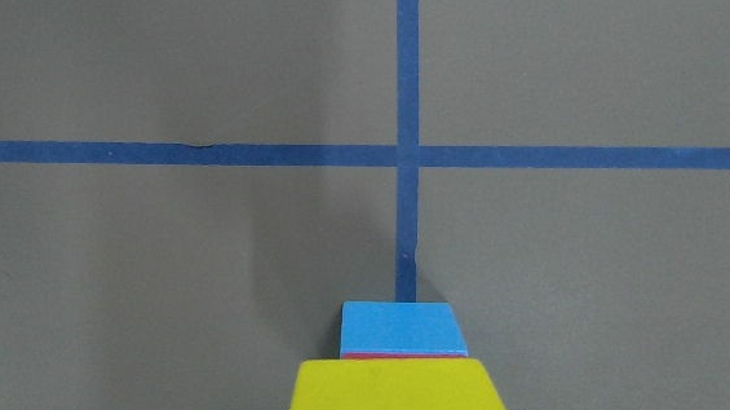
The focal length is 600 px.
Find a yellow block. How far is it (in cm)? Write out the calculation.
Position in the image: (428, 391)
Edge pixels: (295, 392), (496, 392)
Apparent size = 496 − 295 = 201 px
Real size ≈ 5.1 cm
Depth = focal length × real size / apparent size = 600 × 5.1 / 201 = 15.2 cm
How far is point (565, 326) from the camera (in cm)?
28.2
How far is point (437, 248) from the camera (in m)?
0.279
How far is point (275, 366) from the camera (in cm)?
28.4
